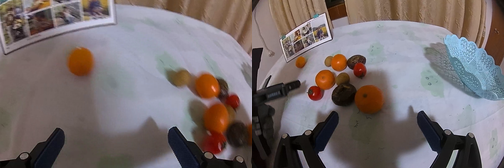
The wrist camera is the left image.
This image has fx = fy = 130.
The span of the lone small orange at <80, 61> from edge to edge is 3.8 centimetres.
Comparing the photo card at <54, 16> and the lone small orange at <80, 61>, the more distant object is the photo card.
